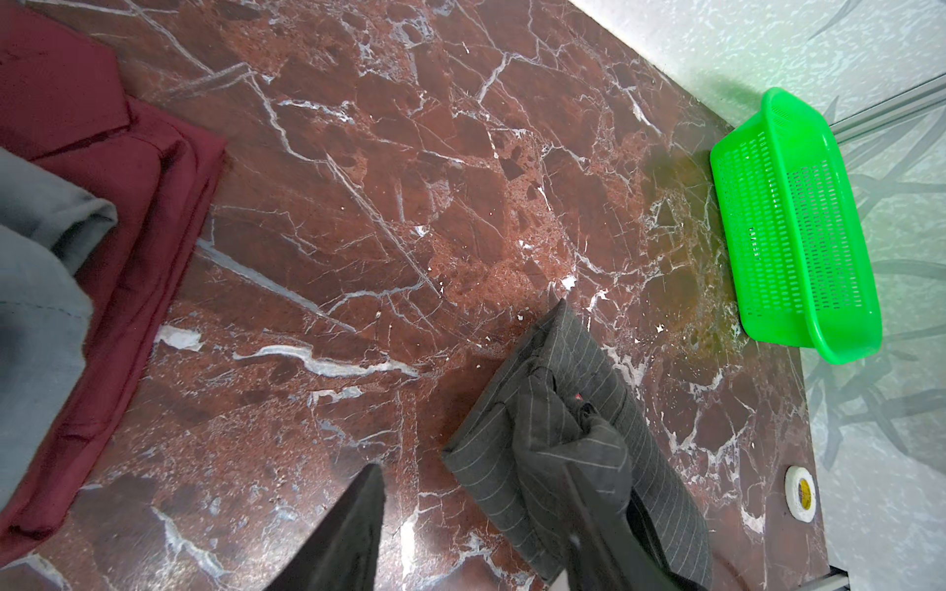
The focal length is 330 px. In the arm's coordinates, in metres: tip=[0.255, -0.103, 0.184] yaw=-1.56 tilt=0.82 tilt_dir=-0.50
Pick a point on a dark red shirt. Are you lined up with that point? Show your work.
Dark red shirt: at (143, 214)
Going straight down, the gripper lands at: (357, 418)
Error right in the picture ≈ -0.129 m
Error up in the picture ≈ 0.113 m
Picture right, in the arm's axes = (cos(yaw), sin(yaw)) = (cos(-1.56), sin(-1.56)) = (0.011, -1.000)
Picture up, in the arm's axes = (-sin(yaw), cos(yaw)) = (1.000, 0.011)
Move = error right × picture right + error up × picture up = -0.129 × (0.011, -1.000) + 0.113 × (1.000, 0.011) = (0.112, 0.130) m
Target = tip + move = (0.255, -0.103) + (0.112, 0.130) = (0.367, 0.027) m
Distance to move = √(0.112² + 0.130²) = 0.172 m
Lined up (within 0.02 m)? 0.172 ≥ 0.02, so no
